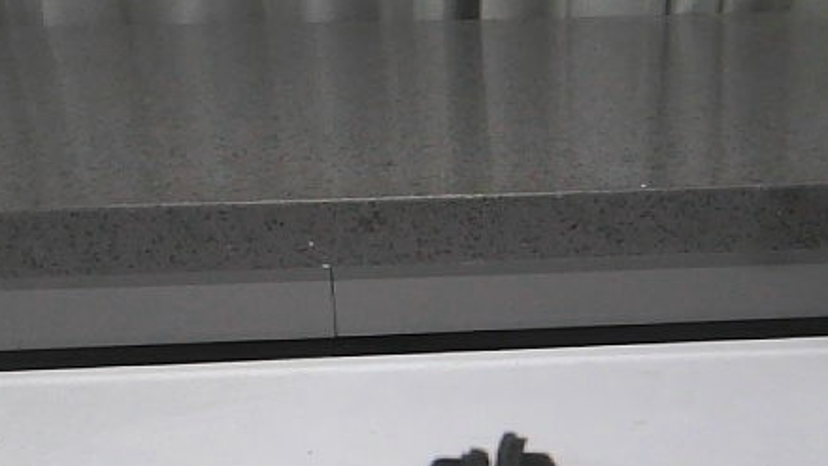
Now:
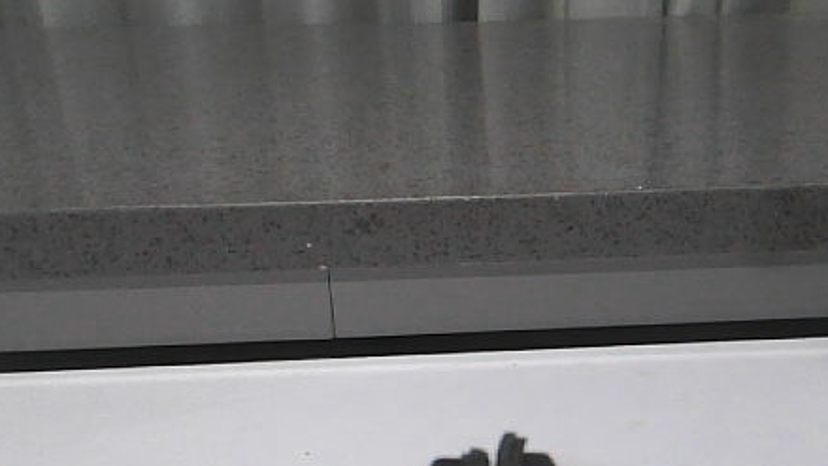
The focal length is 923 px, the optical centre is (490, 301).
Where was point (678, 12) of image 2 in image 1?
[680, 10]
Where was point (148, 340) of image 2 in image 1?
[149, 338]
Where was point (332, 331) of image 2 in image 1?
[334, 329]
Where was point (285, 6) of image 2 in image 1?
[287, 5]
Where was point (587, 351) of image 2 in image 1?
[590, 350]
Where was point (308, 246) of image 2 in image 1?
[310, 244]
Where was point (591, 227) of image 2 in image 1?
[594, 225]
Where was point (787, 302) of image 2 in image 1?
[790, 301]
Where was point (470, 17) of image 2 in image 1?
[472, 15]
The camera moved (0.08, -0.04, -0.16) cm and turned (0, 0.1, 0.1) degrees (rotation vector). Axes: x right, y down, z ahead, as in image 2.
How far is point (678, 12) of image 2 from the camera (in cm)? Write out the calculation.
Same point in image 1: (680, 10)
Lens distortion: small
Without the rotation = (680, 10) rotated by (0, -0.1, -0.1) degrees = (678, 10)
Disparity in y = 10 - 12 = -2 px, too small to triangulate
Depth by eye ≈ 107.0 cm
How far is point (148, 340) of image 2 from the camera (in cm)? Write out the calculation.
Same point in image 1: (149, 338)
Lens distortion: small
Without the rotation = (149, 338) rotated by (0, -0.1, -0.1) degrees = (147, 339)
Disparity in x = 147 - 148 = -1 px, too small to triangulate
Depth by eye ≈ 53.2 cm
